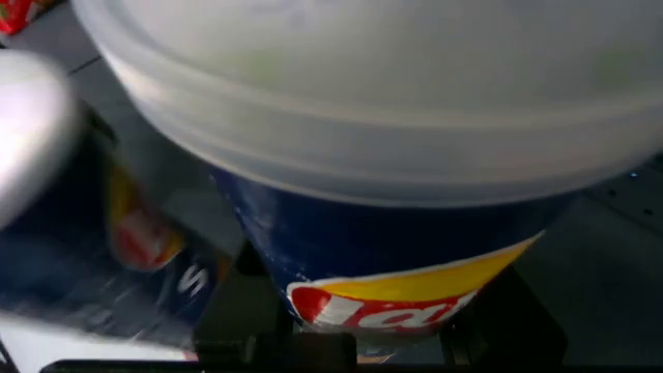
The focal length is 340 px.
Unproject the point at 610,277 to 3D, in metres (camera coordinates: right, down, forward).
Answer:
(0.197, 0.063, 0.238)

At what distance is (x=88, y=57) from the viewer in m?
0.459

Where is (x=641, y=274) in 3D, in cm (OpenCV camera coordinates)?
(21.8, 6.0, 23.7)

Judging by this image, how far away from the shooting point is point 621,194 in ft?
0.829

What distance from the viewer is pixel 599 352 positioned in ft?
0.702

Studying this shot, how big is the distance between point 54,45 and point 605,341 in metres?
0.704

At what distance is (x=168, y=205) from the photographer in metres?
0.310

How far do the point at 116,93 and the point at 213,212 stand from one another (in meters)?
0.230

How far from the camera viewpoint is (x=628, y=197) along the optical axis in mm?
250

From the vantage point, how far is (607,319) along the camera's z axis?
0.733 ft

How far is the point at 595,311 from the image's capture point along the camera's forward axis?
0.227 m

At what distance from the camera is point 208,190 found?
0.315m

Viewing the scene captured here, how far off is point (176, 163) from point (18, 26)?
1.409 feet

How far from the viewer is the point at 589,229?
258mm

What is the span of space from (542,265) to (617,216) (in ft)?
0.257

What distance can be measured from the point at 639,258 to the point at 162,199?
1.265ft

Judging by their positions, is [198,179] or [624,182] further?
[198,179]

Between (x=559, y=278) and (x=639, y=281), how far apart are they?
2.01 inches

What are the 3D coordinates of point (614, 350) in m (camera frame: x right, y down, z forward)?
(0.179, 0.103, 0.214)
